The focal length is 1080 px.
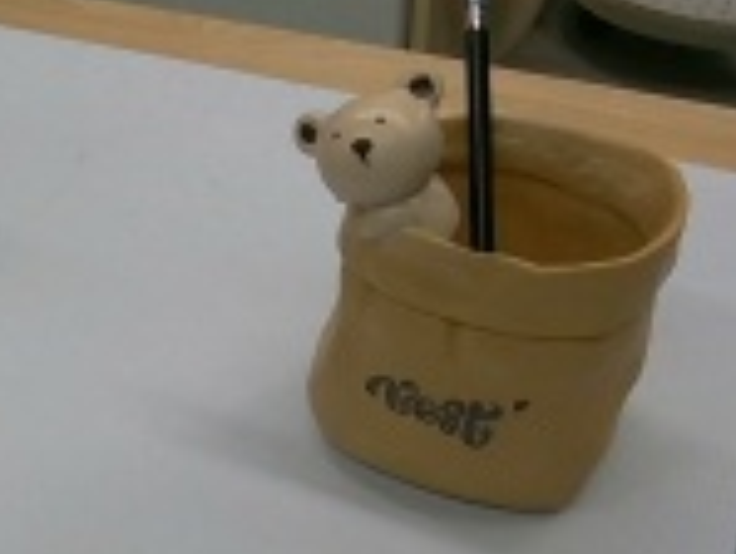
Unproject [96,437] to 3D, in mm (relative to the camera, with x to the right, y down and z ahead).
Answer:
(-78, 46, 297)

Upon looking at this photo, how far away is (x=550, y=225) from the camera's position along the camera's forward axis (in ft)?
0.99

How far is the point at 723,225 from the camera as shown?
40.4cm

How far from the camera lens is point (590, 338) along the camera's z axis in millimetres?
253

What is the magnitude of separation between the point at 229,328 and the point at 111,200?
96 millimetres

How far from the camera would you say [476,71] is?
0.29 meters

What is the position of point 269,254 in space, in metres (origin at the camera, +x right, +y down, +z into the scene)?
(-0.036, -0.008, 0.380)

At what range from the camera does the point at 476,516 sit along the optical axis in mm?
281

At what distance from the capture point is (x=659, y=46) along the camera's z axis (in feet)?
6.66

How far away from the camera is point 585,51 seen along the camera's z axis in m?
2.03

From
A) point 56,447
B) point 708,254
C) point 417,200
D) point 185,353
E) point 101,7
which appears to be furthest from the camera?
point 101,7

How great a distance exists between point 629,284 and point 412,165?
5.3 centimetres

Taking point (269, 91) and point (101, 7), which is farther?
point (101, 7)

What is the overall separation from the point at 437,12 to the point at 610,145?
1.40 metres

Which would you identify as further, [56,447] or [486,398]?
[56,447]

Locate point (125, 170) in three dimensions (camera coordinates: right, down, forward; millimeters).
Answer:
(-97, -43, 427)

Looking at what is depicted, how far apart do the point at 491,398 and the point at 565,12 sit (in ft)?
6.56

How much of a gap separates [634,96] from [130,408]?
1.019 ft

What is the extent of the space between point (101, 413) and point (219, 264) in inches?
3.30

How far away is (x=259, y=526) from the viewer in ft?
0.90

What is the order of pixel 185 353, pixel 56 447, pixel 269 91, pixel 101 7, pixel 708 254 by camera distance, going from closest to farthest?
pixel 56 447
pixel 185 353
pixel 708 254
pixel 269 91
pixel 101 7

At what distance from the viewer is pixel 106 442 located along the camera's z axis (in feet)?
0.97

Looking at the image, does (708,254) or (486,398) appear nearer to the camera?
(486,398)
